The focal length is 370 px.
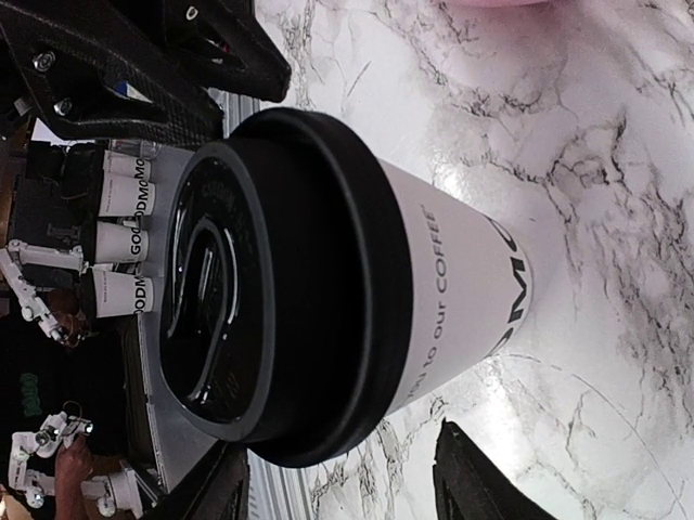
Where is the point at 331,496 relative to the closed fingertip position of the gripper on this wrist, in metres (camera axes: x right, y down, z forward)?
(-0.006, 0.116, 0.133)

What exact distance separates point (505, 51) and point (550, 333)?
0.133 meters

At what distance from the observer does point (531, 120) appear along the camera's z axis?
144 millimetres

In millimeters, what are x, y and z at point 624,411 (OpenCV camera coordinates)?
(111, 59, 107)

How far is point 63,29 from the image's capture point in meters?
0.062

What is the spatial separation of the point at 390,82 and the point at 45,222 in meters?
3.053

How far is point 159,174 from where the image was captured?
617 millimetres

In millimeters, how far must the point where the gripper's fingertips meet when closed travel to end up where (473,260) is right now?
62

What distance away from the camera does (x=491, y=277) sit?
105 mm

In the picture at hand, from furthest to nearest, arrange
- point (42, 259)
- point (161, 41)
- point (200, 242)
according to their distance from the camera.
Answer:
1. point (42, 259)
2. point (161, 41)
3. point (200, 242)

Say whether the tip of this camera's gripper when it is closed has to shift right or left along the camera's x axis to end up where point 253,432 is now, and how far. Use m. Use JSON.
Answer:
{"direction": "left", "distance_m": 0.018}

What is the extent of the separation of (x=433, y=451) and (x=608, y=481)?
0.091m

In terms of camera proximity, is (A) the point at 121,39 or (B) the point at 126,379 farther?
(B) the point at 126,379

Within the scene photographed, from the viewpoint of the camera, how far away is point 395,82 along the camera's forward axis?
0.206 meters

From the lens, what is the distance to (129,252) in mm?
618

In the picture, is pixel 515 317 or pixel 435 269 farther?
pixel 515 317

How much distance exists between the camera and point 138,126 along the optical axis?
0.310ft

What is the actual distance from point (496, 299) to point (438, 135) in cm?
10.7

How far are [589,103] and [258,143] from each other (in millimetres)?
138

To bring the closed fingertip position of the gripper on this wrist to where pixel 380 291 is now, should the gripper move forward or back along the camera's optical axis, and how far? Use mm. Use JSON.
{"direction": "back", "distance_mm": 31}

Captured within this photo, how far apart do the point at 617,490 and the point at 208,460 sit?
6.03 inches

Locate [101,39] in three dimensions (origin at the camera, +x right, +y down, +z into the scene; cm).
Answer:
(-5.7, -5.3, 6.7)

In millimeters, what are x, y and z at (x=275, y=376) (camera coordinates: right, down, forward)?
(-11, 20, 61)

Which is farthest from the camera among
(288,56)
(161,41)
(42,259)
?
(42,259)

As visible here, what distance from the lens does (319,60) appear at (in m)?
0.265

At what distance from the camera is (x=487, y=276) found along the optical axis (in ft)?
0.337

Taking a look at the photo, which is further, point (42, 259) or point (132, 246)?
point (42, 259)
